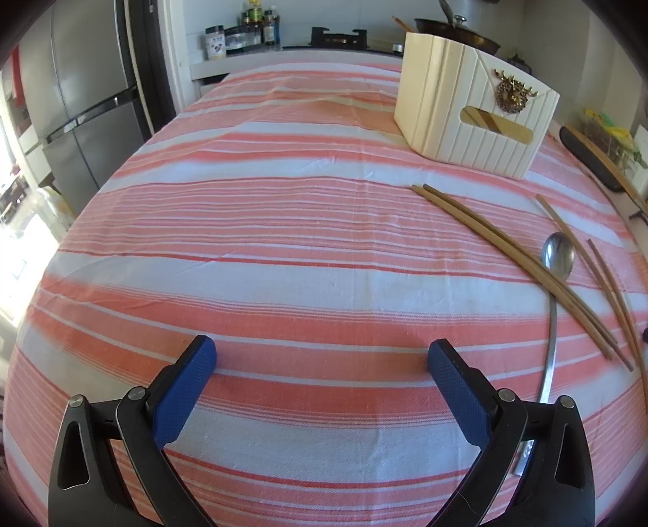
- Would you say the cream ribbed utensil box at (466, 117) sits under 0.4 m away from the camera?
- Yes
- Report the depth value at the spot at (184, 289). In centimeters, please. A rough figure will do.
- Roughly 12 cm.
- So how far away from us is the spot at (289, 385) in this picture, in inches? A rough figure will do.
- Close to 4 in.
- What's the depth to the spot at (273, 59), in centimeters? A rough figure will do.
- Roughly 47 cm.
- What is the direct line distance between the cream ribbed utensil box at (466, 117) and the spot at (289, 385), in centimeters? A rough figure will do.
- Estimated: 25 cm.
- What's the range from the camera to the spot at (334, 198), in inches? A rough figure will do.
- It's about 7 in away.
